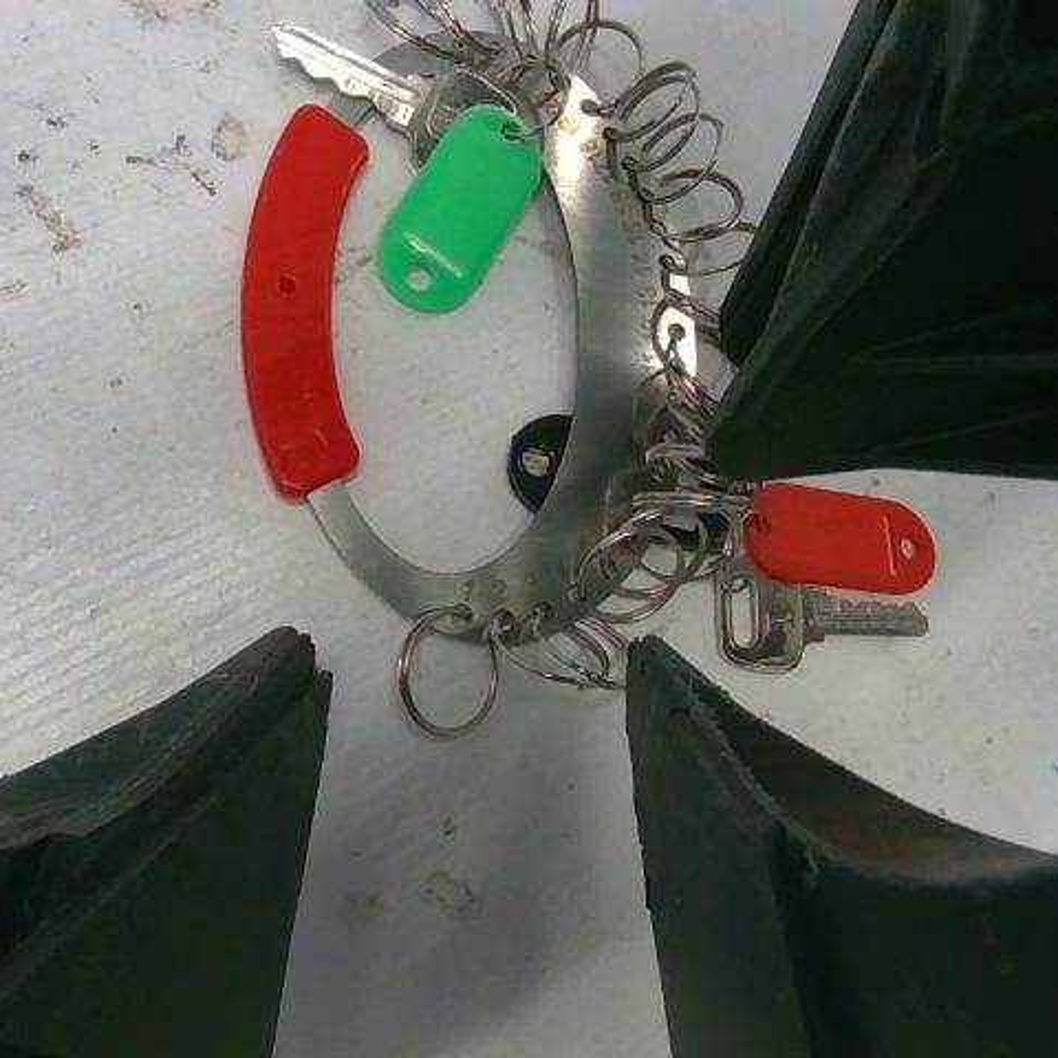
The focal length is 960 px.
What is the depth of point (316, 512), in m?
0.18
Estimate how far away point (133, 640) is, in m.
0.17
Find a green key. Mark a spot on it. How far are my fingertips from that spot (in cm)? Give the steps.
Where the fingertips would meet: pixel (468, 649), depth ~ 14.9 cm
Green key: pixel (450, 221), depth ~ 19.6 cm
Ahead = object depth - fingertip depth = 19.6 - 14.9 = 4.7 cm
Right of the fingertips ~ -0.5 cm
Down from the fingertips ~ -8.3 cm
Total distance = sqrt(ahead**2 + right**2 + down**2) = sqrt(4.7**2 + (-0.5)**2 + (-8.3)**2) = 9.6 cm
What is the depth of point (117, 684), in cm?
16.5
